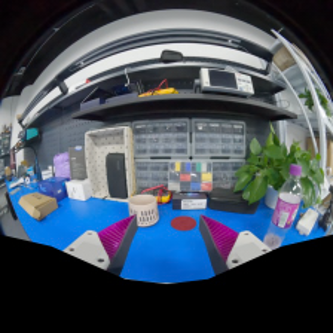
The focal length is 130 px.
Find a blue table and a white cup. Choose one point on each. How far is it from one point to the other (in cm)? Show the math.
Blue table: at (156, 256), depth ~ 26.6 cm
White cup: at (145, 210), depth ~ 37.2 cm
Offset across the image ~ 10.1 cm
Depth offset = 37.2 - 26.6 = 10.6 cm
Total distance = sqrt(offset across the image**2 + depth offset**2) = sqrt(10.1**2 + 10.6**2) = 14.6 cm
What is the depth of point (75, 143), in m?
0.870
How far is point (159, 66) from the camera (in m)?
0.489
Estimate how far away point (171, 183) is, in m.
0.568
